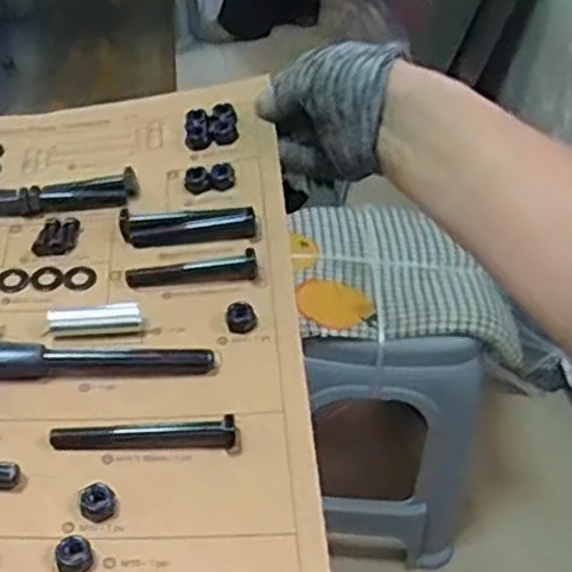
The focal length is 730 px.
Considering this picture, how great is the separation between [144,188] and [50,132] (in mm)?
97

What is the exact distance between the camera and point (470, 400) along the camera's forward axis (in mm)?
1072

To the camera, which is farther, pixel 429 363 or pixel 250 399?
pixel 429 363

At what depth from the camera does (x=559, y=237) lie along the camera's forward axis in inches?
14.50

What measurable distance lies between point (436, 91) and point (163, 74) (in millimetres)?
673

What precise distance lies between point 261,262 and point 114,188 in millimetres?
110

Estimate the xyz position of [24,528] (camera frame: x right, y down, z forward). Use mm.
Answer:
(-116, 107, 301)

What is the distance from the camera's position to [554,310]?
0.375 m

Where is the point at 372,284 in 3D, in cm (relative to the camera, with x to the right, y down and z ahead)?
(11.7, 0.3, 106.7)

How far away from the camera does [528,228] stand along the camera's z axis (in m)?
0.380

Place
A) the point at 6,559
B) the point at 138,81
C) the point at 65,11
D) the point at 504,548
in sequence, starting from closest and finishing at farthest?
1. the point at 6,559
2. the point at 138,81
3. the point at 65,11
4. the point at 504,548

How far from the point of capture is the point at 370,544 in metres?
1.243

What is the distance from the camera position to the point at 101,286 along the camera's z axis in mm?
420

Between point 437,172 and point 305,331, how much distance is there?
58.5 cm

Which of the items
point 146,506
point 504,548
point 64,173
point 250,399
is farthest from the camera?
point 504,548

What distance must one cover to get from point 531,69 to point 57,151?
1.737 meters

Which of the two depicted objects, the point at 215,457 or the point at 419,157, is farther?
the point at 419,157

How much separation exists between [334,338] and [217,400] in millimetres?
627

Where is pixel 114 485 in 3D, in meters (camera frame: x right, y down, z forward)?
(-0.079, 0.092, 0.323)

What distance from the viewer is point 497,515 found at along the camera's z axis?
148.4 cm

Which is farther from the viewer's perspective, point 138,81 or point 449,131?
point 138,81

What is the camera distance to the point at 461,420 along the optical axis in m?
1.101

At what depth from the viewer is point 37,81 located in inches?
38.87
